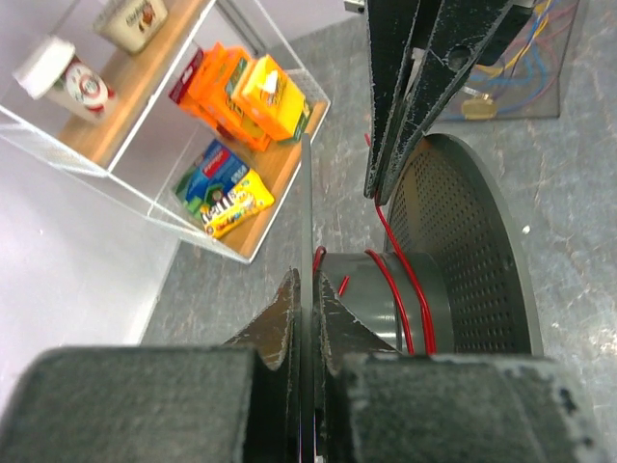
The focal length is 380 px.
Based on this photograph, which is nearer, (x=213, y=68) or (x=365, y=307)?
(x=365, y=307)

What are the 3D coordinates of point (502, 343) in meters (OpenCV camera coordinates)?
(0.066, 0.039, 0.131)

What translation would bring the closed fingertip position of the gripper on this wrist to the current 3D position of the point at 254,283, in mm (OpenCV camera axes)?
(-85, 54, 398)

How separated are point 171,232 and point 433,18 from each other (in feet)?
2.139

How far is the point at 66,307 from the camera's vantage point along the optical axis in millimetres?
562

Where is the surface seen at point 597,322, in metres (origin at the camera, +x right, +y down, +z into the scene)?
(0.241, 0.077, 0.319)

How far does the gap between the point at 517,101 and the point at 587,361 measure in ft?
0.988

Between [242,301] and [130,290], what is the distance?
9.18 inches

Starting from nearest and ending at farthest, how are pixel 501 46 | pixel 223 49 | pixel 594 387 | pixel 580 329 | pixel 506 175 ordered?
pixel 501 46, pixel 594 387, pixel 580 329, pixel 506 175, pixel 223 49

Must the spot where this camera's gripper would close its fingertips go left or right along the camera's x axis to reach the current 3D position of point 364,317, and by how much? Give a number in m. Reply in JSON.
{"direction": "right", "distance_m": 0.025}

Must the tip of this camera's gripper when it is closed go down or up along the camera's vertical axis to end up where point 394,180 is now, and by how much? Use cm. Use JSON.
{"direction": "up", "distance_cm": 4.4}

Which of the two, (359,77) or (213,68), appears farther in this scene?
(359,77)

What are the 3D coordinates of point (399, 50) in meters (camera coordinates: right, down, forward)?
(0.031, -0.066, 0.138)

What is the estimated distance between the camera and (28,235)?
1.723 feet

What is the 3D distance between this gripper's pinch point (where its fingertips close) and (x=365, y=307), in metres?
0.035

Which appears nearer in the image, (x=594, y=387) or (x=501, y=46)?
(x=501, y=46)

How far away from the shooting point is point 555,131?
41.3 cm

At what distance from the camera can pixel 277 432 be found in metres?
0.055

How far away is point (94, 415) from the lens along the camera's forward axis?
0.099 feet

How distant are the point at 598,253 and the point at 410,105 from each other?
0.984 ft

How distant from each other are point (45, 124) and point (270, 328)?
1.886 feet

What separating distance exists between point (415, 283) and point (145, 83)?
0.393 metres

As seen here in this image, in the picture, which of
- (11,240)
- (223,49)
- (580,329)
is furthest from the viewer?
(223,49)

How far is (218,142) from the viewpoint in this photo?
62.6cm

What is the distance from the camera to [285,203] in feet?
1.928

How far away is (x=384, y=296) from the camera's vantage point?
172 mm

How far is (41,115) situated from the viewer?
50.4cm
